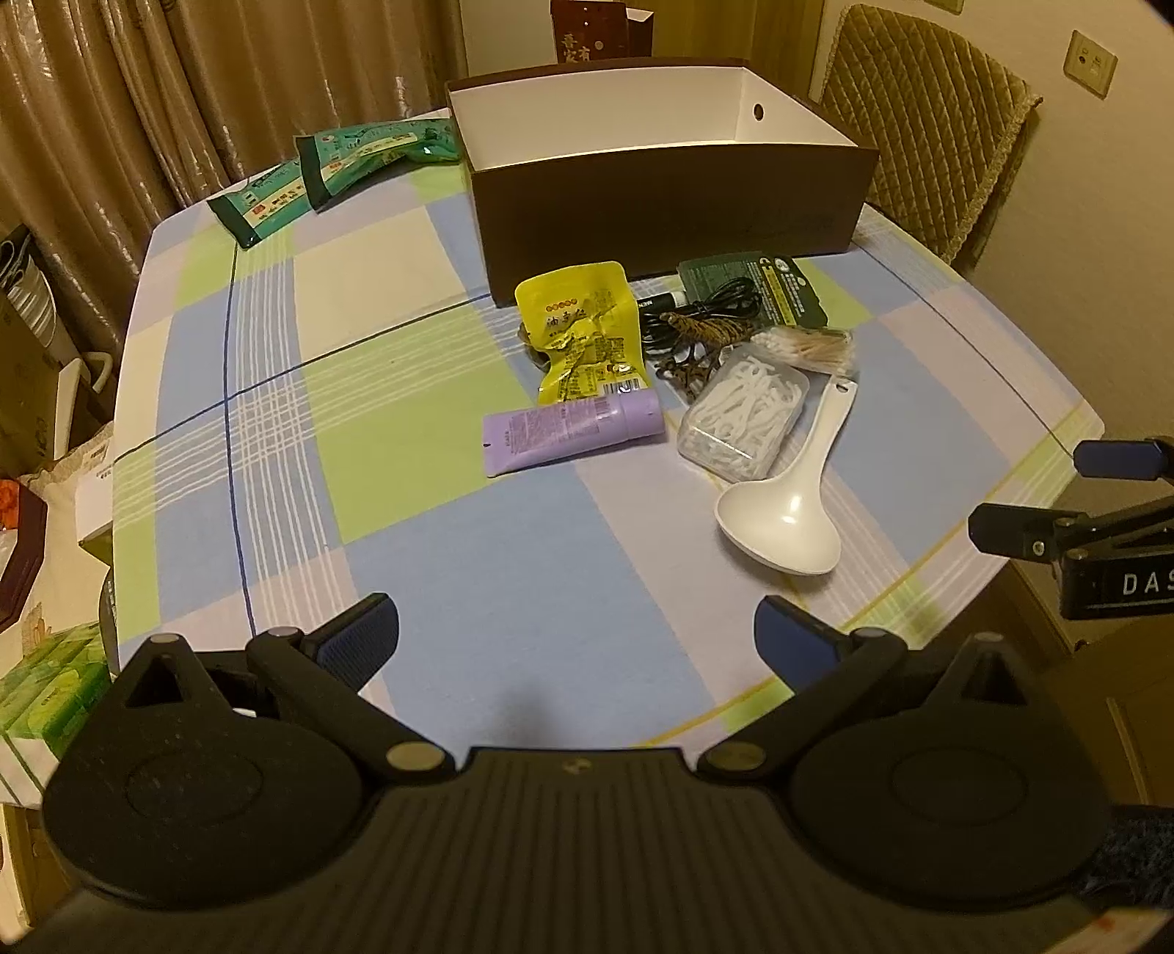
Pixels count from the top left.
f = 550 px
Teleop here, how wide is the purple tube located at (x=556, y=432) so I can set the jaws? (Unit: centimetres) 3 cm.
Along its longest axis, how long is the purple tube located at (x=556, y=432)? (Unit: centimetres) 11 cm.
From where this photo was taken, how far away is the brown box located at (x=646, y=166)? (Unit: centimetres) 33 cm.
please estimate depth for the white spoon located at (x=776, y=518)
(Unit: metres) 0.28 m.
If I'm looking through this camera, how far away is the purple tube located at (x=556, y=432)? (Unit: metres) 0.32 m.
